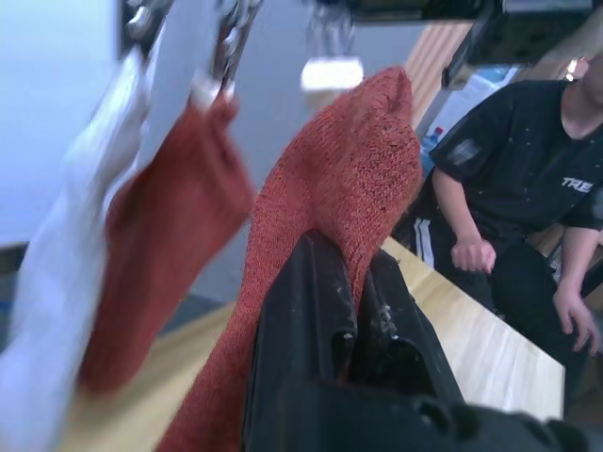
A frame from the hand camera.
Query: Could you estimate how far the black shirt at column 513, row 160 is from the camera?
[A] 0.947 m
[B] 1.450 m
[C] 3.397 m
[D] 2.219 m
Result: A
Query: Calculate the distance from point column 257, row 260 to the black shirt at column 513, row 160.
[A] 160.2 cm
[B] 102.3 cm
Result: B
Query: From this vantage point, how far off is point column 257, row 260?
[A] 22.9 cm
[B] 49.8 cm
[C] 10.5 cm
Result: C
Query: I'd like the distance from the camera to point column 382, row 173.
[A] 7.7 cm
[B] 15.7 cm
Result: A
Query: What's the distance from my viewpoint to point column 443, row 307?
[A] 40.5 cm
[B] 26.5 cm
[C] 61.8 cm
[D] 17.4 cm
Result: C
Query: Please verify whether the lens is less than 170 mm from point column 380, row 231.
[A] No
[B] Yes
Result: B
